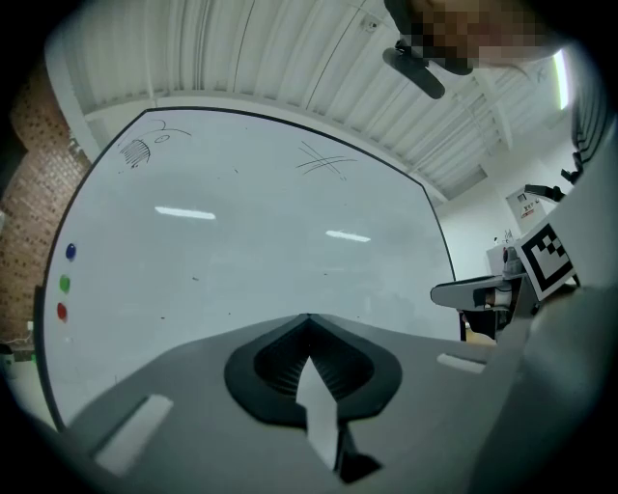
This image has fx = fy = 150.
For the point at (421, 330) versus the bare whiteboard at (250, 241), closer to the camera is the bare whiteboard at (250, 241).
